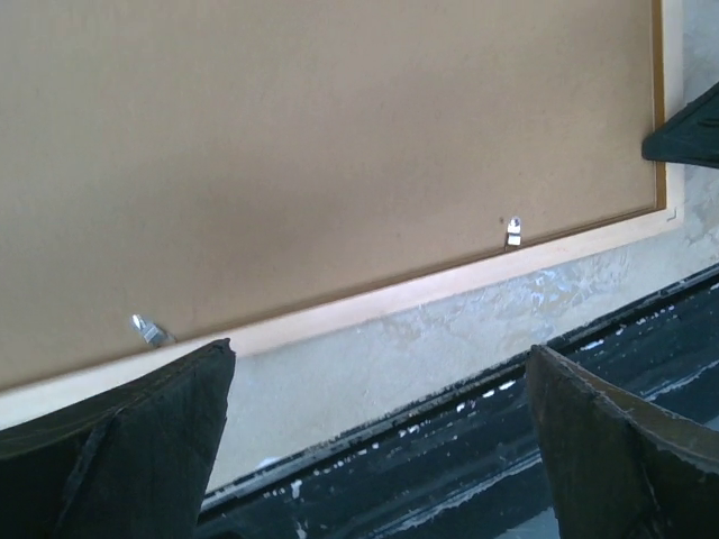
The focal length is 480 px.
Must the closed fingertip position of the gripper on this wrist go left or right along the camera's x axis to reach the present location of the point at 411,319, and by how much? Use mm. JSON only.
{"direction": "right", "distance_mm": 24}

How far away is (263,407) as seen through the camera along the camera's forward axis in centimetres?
26.5

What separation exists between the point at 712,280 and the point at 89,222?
15.52 inches

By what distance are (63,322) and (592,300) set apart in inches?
11.69

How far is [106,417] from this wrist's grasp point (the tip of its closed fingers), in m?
0.08

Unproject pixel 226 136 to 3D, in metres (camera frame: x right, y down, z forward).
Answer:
(-0.061, -0.062, 0.231)

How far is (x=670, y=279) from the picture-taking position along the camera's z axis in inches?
12.45

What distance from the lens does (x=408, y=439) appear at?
29.6 cm

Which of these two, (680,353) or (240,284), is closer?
(240,284)

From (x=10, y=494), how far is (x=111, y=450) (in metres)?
0.02

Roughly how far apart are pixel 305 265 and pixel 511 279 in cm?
12.5

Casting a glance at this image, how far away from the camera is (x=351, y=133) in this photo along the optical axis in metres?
0.24

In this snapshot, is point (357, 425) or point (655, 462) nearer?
point (655, 462)

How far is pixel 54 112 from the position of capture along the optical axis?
214 mm

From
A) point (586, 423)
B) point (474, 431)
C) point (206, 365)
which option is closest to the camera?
point (586, 423)

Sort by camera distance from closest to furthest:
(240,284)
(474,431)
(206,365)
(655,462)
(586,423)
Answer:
(655,462) < (586,423) < (206,365) < (240,284) < (474,431)

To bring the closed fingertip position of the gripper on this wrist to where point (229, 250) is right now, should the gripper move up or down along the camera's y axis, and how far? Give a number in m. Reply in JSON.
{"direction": "up", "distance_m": 0.035}

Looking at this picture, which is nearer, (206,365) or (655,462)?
(655,462)

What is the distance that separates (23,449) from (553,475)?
111 millimetres

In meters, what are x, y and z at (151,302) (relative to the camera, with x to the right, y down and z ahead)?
(-0.099, 0.016, 0.240)

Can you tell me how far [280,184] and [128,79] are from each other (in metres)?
0.08

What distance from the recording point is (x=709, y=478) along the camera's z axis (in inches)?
2.26

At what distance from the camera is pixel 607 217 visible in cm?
29.1

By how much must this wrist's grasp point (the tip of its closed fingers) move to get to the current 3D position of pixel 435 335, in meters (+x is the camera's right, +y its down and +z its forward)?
(0.038, 0.013, 0.133)

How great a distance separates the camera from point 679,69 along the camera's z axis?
0.899 ft

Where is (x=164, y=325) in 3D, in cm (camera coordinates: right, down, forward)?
(-9.4, 2.7, 24.4)

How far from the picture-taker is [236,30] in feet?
0.73
